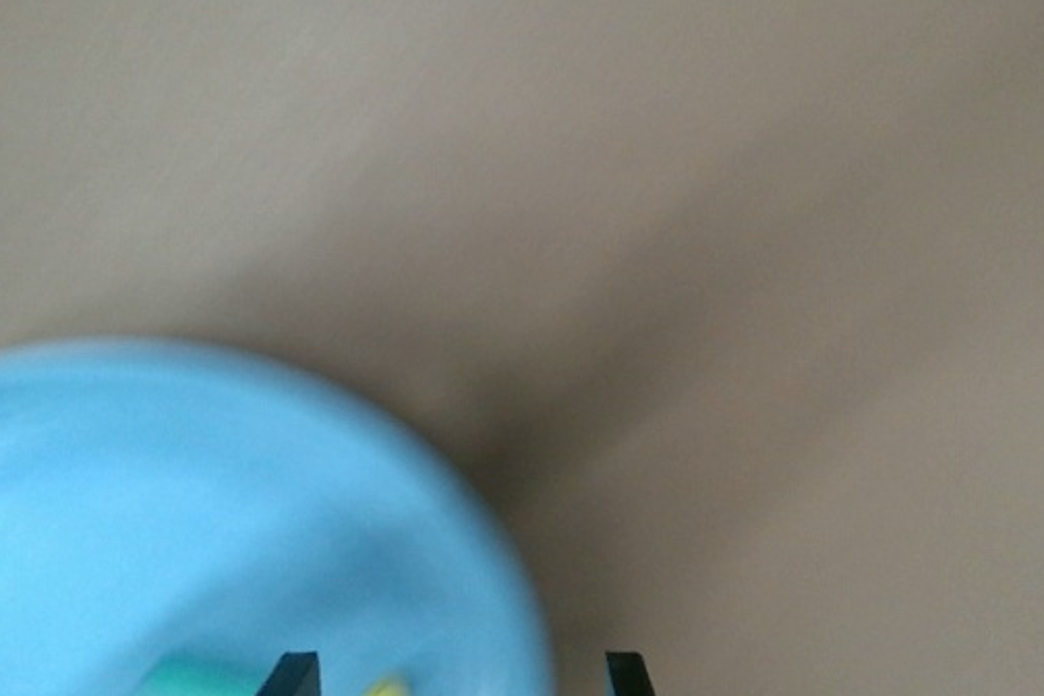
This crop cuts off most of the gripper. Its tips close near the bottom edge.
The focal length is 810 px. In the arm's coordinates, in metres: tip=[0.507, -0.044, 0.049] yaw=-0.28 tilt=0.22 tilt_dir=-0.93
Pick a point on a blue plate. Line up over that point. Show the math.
Blue plate: pixel (79, 514)
Going straight down, the gripper lands at: (442, 595)
Error right in the picture ≈ -0.086 m
Error up in the picture ≈ 0.026 m
Picture right, in the arm's axes = (cos(yaw), sin(yaw)) = (cos(-0.28), sin(-0.28)) = (0.961, -0.276)
Picture up, in the arm's axes = (-sin(yaw), cos(yaw)) = (0.276, 0.961)
Move = error right × picture right + error up × picture up = -0.086 × (0.961, -0.276) + 0.026 × (0.276, 0.961) = (-0.075, 0.049) m
New position = tip + move = (0.507, -0.044) + (-0.075, 0.049) = (0.432, 0.005) m
Distance to move = √((-0.075)² + 0.049²) = 0.090 m
Lined up already (within 0.02 m)? 0.090 ≥ 0.02, so no
